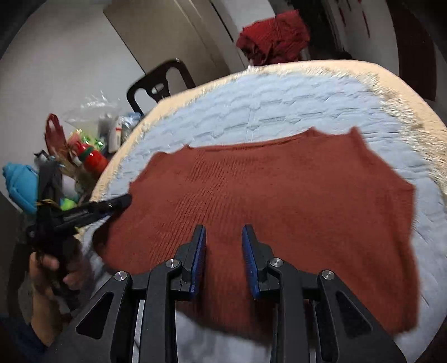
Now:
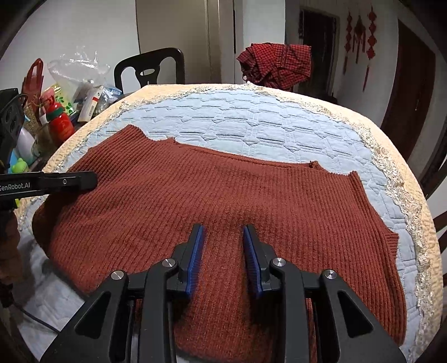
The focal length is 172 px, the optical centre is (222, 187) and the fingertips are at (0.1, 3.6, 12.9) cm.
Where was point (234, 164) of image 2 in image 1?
[237, 154]
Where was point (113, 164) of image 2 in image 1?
[143, 181]
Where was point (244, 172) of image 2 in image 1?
[245, 158]
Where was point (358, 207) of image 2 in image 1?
[361, 165]
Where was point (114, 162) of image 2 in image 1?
[144, 180]
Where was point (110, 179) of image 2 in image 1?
[141, 194]
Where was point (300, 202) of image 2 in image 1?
[298, 175]
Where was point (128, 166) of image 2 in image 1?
[153, 180]
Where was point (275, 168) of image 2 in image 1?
[274, 146]
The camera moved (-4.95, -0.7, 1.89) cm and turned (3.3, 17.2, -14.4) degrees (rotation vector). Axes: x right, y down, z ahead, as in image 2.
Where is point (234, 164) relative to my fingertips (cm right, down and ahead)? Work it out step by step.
Match in image 1: (237, 154)
Lens distortion: small
Without the rotation = (237, 154) rotated by (-3.3, -17.2, 14.4) degrees = (192, 162)
Parallax in x = 192 − 234 = -42 px
Pixels from centre = 192 − 222 = -30 px
Depth = (focal length × move right − pixels from centre × move ahead) ÷ parallax = (172 × (-4.95) − (-30) × 1.89) ÷ (-42) = (-851.4 − (-56.7)) ÷ (-42) = -794.7 ÷ (-42) = 18.9 cm
Right of the camera = (x − centre x) × depth ÷ focal length = (234 − 222) × 18.9 ÷ 172 = 1.3 cm
Down from the camera = (y − centre y) × depth ÷ focal length = (164 − 187) × 18.9 ÷ 172 = -2.5 cm
From the fingertips = (right, down, depth) − fingertips = (1.3, -2.5, 18.9) − (0.1, 3.6, 12.9) = (1.2, -6.1, 6.0) cm
Is that point where the fingertips would close? no
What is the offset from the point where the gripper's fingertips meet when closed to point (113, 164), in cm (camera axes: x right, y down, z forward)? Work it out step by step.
Match in image 1: (143, 181)
Lens distortion: too large to triangulate
Depth ≈ 16.0 cm
Right of the camera ≈ -11.8 cm
Down from the camera ≈ -2.6 cm
From the fingertips = (right, down, depth) − fingertips = (-11.8, -2.6, 16.0) − (0.1, 3.6, 12.9) = (-11.9, -6.2, 3.1) cm
Is that point where the fingertips would close? no
